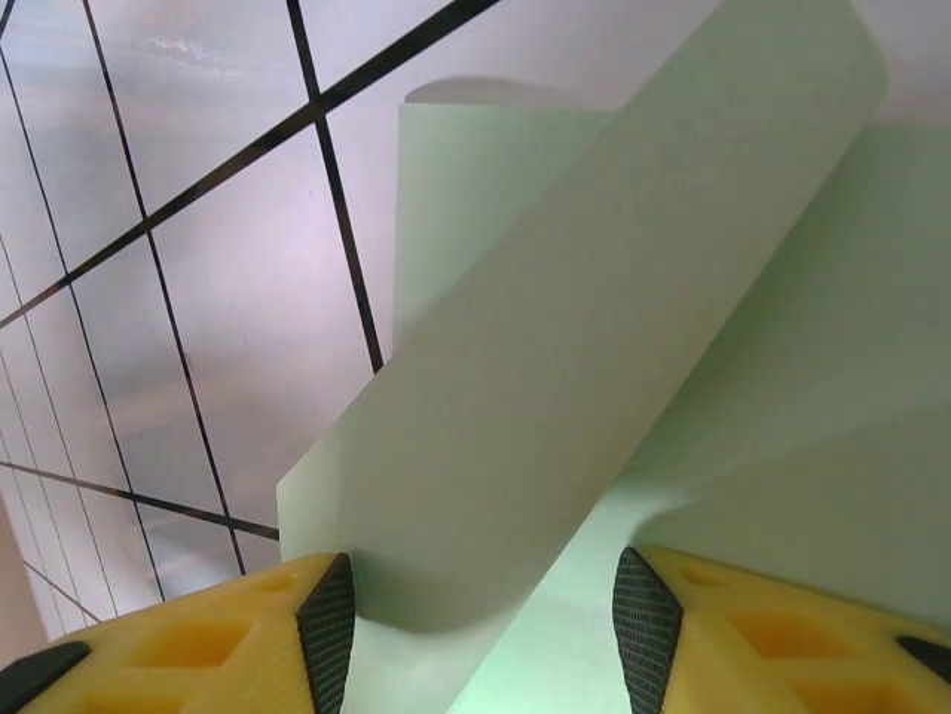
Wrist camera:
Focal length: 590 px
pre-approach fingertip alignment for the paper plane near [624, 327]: Right 0.02 m, up 0.04 m
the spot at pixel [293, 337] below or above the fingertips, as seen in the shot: Above
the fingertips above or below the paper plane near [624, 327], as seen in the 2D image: Below
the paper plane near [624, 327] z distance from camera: 0.07 m
